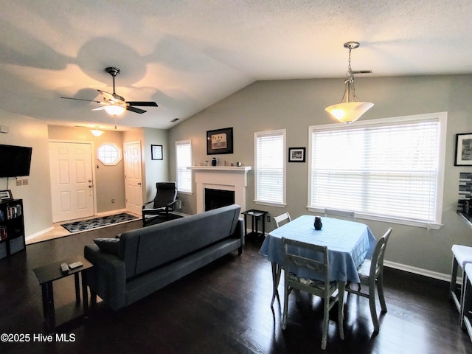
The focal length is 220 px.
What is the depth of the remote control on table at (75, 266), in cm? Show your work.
Endpoints: (68, 267), (83, 263)
Actual size ≈ 15.9 cm
Size in the image = √((83 - 68)² + (267 - 263)²) = 16 px
Distance from the camera = focal length × actual size / size in the image = 220 × 15.9 / 16 = 218.6 cm
